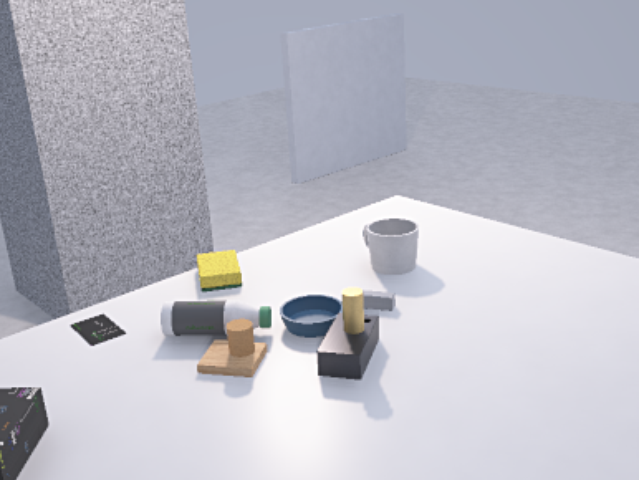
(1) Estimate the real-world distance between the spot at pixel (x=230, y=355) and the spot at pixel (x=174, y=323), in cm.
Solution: 10.8
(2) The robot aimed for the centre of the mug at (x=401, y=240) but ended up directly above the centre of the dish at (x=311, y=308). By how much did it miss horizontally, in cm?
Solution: 23.2
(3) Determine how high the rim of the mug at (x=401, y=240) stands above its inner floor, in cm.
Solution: 6.1
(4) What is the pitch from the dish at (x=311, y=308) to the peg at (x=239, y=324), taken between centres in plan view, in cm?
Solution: 12.5
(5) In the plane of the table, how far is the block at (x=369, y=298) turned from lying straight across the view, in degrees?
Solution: 20
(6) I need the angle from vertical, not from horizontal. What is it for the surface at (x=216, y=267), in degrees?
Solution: 89
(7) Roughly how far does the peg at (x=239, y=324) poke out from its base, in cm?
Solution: 3.8
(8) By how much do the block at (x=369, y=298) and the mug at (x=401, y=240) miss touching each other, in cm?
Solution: 10.2
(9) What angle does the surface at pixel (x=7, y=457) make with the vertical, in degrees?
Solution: 0
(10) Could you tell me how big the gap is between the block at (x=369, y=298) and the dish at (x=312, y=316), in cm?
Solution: 3.8
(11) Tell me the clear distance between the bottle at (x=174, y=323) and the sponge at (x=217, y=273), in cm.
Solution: 11.2
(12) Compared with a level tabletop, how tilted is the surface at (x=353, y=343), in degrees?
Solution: 1
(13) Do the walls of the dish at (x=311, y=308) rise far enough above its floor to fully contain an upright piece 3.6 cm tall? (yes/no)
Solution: No.
